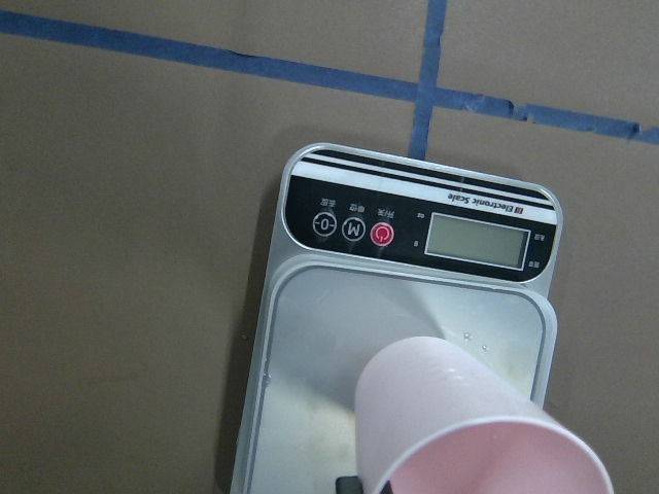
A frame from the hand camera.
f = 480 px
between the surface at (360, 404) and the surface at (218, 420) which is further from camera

My answer is the surface at (218, 420).

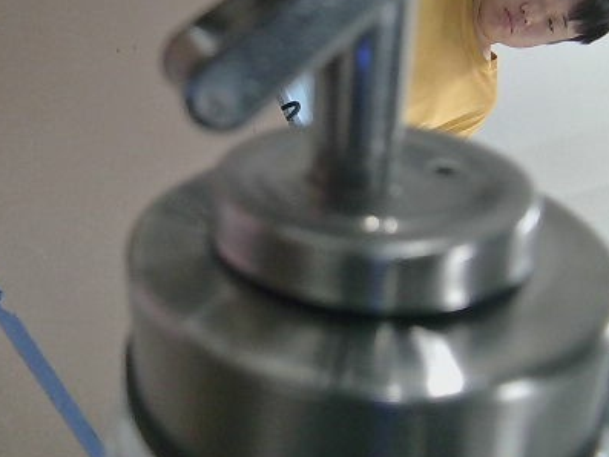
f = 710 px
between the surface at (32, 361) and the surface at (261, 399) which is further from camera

My answer is the surface at (32, 361).

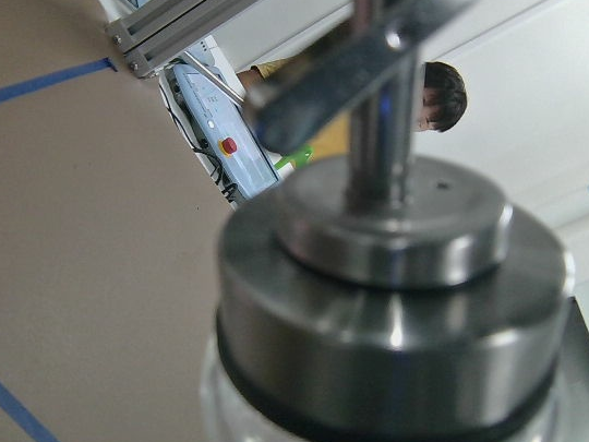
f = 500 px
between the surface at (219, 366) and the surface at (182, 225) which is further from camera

My answer is the surface at (182, 225).

